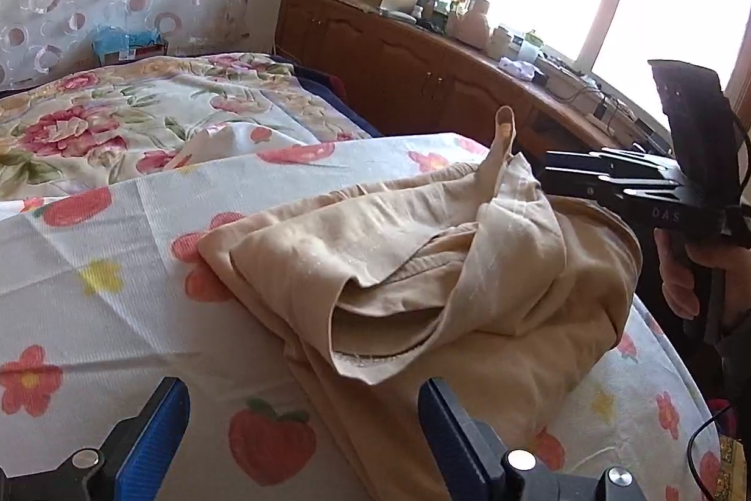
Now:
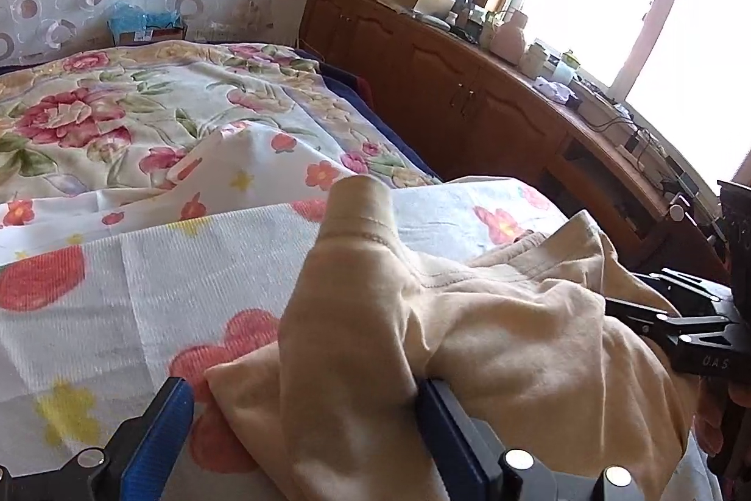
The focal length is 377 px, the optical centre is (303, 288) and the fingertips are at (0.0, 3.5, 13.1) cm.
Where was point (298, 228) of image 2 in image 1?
[260, 167]
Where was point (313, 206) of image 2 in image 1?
[273, 154]
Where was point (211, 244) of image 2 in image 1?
[199, 178]
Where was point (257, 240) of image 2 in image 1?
[232, 174]
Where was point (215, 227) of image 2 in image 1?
[201, 168]
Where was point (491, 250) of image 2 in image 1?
[418, 175]
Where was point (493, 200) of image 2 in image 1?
[428, 147]
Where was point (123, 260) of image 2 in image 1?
[139, 191]
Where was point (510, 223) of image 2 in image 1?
[442, 162]
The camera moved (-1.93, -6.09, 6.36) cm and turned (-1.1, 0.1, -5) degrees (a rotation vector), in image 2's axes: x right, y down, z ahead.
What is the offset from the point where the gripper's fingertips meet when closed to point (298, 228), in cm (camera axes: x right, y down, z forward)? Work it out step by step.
Match in image 1: (260, 167)
Lens distortion: too large to triangulate
Estimated depth ≈ 18.4 cm
Right of the camera = (x − centre x) × depth ÷ focal length = (298 − 303) × 18.4 ÷ 377 = -0.2 cm
Down from the camera = (y − centre y) × depth ÷ focal length = (228 − 288) × 18.4 ÷ 377 = -2.9 cm
From the fingertips = (right, down, depth) − fingertips = (-0.2, -2.9, 18.4) − (0.0, 3.5, 13.1) = (-0.2, -6.4, 5.3) cm
Between the fingers? no
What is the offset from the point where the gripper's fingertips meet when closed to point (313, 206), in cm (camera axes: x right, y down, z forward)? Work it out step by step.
Match in image 1: (273, 154)
Lens distortion: too large to triangulate
Estimated depth ≈ 19.6 cm
Right of the camera = (x − centre x) × depth ÷ focal length = (313 − 303) × 19.6 ÷ 377 = 0.5 cm
Down from the camera = (y − centre y) × depth ÷ focal length = (206 − 288) × 19.6 ÷ 377 = -4.3 cm
From the fingertips = (right, down, depth) − fingertips = (0.5, -4.3, 19.6) − (0.0, 3.5, 13.1) = (0.5, -7.8, 6.5) cm
Between the fingers? no
